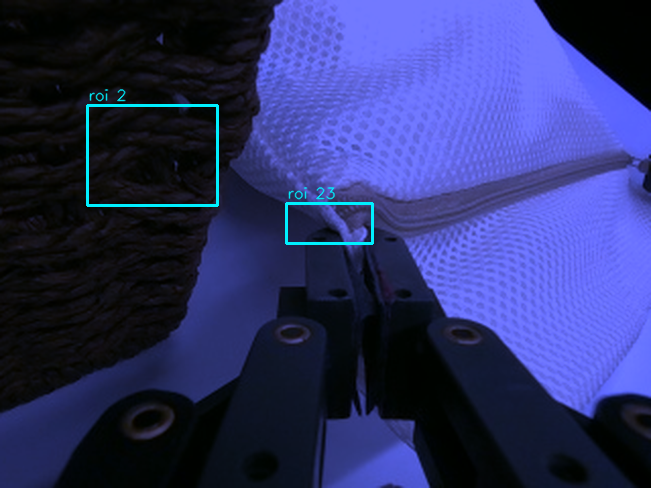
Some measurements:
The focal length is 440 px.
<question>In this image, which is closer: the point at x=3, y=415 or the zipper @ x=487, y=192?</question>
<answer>point at x=3, y=415</answer>
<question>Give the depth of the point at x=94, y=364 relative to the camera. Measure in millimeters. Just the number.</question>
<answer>115</answer>
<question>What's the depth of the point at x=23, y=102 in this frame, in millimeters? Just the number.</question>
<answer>51</answer>
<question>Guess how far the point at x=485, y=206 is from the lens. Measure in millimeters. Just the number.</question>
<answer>172</answer>
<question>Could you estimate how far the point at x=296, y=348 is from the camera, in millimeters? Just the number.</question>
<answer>65</answer>
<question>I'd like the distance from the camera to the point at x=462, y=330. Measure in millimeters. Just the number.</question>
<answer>71</answer>
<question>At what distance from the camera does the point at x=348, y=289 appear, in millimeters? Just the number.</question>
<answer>78</answer>
